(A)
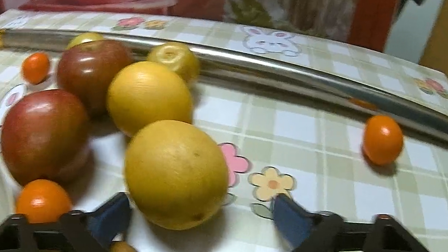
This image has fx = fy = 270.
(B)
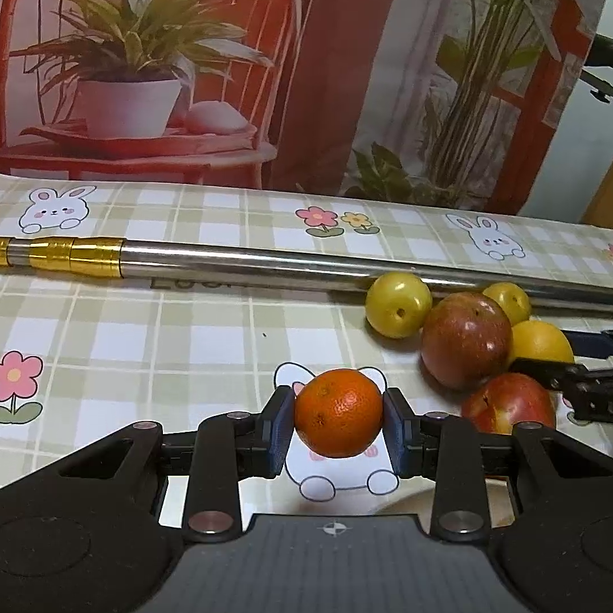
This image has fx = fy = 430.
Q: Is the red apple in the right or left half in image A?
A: Left.
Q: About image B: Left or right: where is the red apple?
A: Right.
